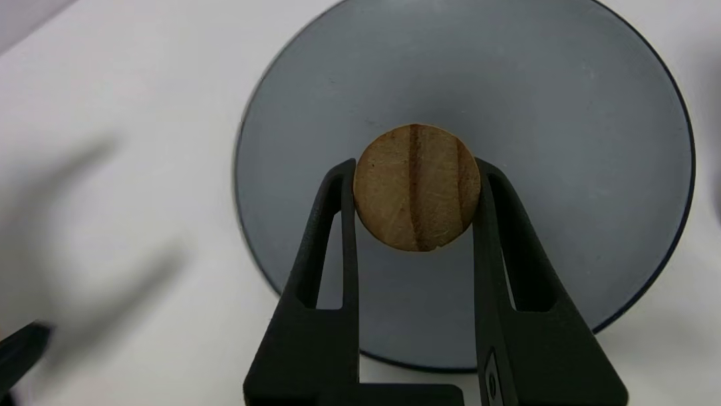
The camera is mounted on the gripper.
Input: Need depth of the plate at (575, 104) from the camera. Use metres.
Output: Somewhere near 0.233 meters.
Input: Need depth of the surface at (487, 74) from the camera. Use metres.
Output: Somewhere near 0.255 meters.
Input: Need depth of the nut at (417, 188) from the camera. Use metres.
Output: Somewhere near 0.119 meters.
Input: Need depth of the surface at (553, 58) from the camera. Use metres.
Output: Somewhere near 0.245 meters.
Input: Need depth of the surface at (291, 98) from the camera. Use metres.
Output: Somewhere near 0.272 meters.
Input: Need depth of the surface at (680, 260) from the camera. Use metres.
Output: Somewhere near 0.200 meters.
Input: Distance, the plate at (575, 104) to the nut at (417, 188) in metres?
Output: The distance is about 0.161 meters.
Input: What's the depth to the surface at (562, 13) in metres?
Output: 0.250 meters.
